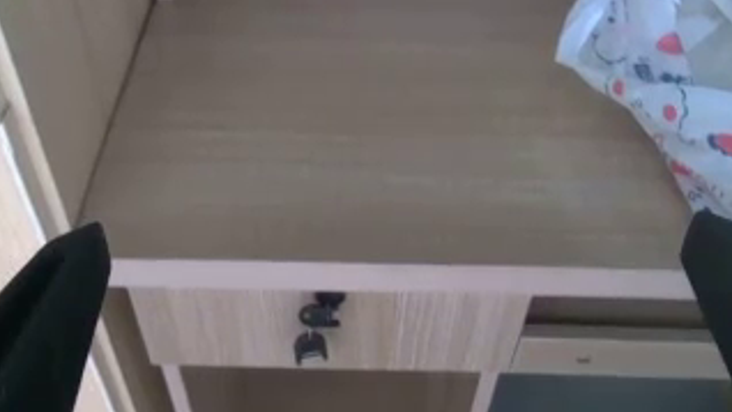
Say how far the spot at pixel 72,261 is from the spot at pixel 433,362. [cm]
approximately 51.2 centimeters
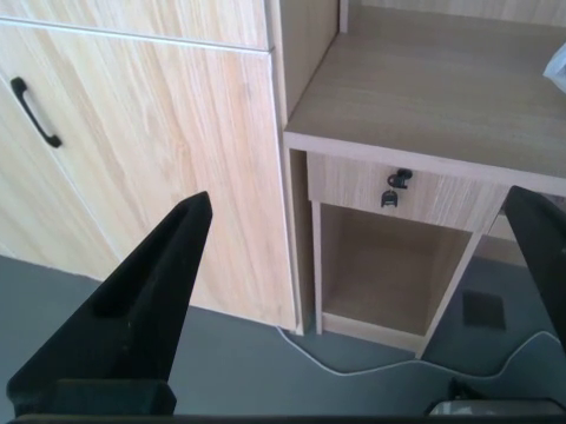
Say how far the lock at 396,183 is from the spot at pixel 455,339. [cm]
approximately 69.9 centimeters
